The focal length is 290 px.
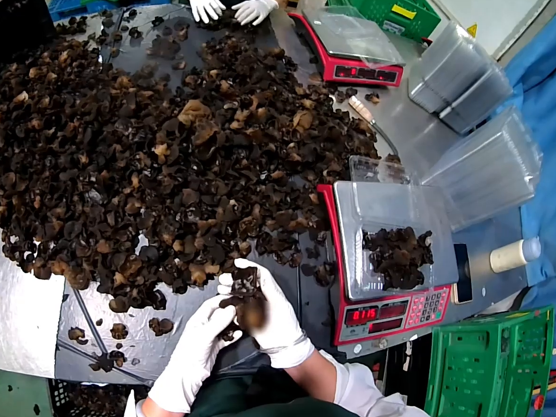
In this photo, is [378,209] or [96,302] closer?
[96,302]

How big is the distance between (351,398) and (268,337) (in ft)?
0.503

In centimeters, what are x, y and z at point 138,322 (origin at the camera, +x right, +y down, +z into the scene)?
(-25.2, 21.1, 46.2)

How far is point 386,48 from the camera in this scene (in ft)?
2.580

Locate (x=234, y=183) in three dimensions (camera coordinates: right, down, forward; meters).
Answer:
(-0.083, -0.048, 0.555)

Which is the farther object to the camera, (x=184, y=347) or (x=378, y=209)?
(x=378, y=209)

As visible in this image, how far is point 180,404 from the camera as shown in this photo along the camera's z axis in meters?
0.301

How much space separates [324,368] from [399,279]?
0.212 metres

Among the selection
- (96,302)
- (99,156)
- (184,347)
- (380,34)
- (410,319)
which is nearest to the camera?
(184,347)

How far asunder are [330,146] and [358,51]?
0.340m

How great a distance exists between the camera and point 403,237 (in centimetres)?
48.5

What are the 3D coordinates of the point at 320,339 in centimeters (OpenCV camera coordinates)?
(9.4, 26.5, 55.5)

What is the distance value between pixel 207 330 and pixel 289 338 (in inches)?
4.40

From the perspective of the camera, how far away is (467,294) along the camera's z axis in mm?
685

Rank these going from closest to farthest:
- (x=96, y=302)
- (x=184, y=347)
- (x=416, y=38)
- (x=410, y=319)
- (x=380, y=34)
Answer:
(x=184, y=347), (x=96, y=302), (x=410, y=319), (x=380, y=34), (x=416, y=38)

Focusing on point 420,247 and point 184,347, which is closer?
point 184,347

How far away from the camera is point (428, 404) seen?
53.3cm

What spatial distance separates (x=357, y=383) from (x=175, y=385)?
0.257m

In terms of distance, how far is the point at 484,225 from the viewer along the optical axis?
0.808m

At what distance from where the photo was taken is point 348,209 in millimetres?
529

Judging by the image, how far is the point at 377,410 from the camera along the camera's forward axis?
1.036ft

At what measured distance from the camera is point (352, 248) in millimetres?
502

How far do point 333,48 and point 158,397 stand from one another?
86.9 cm
